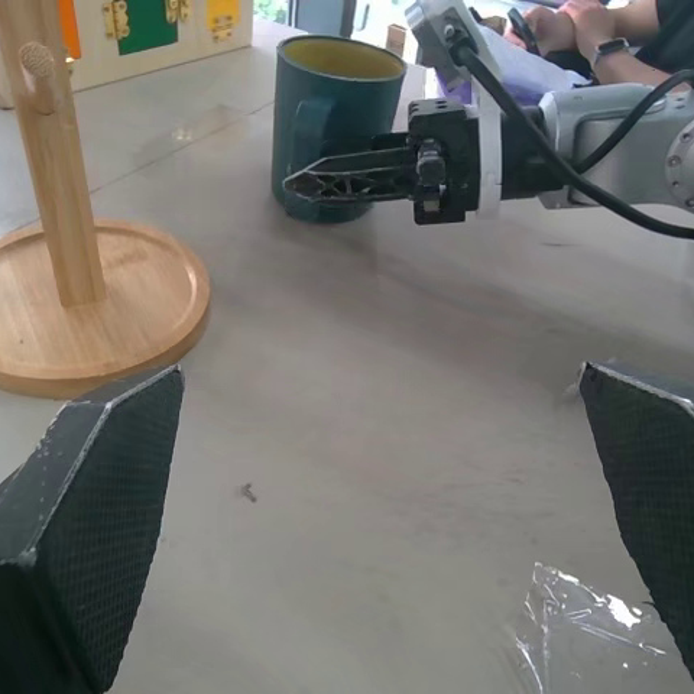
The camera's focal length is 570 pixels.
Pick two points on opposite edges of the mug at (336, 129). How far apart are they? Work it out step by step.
Physical size ≈ 6.5 cm
Opposite edges: (273, 126), (384, 133)
Apparent size = √((384 - 273)² + (133 - 126)²) = 111 px
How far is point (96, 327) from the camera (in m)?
0.25
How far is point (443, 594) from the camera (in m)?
0.19
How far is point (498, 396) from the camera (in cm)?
26.1
